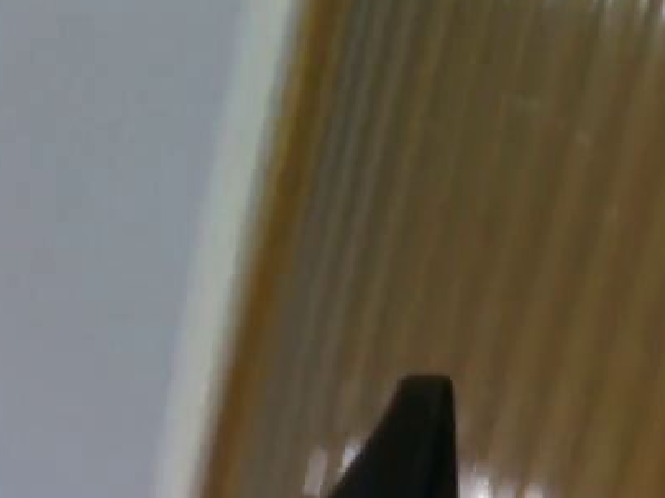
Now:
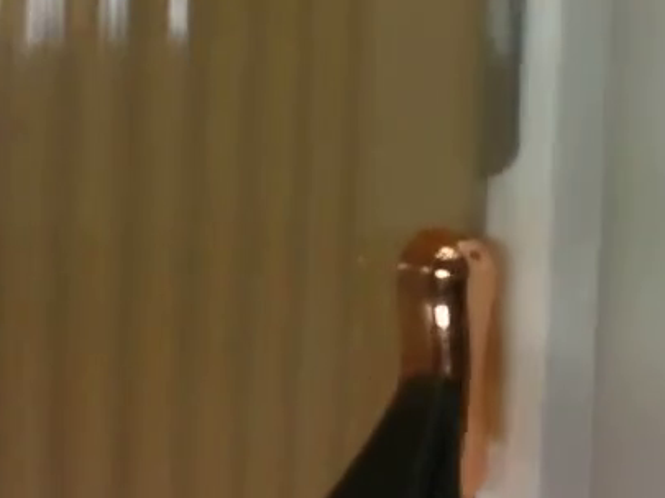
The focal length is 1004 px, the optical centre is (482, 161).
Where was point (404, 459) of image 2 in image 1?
on the gripper
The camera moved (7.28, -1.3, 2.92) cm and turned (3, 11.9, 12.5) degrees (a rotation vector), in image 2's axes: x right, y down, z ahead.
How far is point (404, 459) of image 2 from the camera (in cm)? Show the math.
Same point in image 1: it moves with the camera, so can't triangulate
Estimated depth ≈ 9.5 cm
